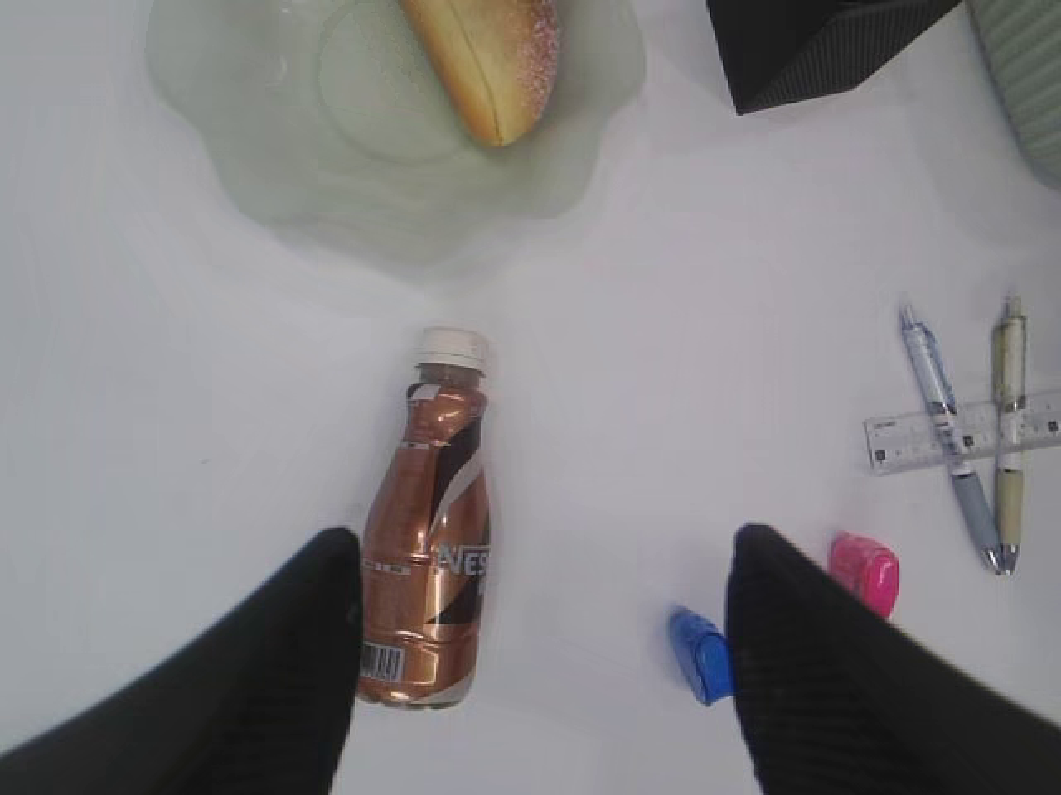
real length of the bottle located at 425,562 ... 16.2 cm
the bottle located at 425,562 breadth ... 5.2 cm
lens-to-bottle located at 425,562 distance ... 34.5 cm
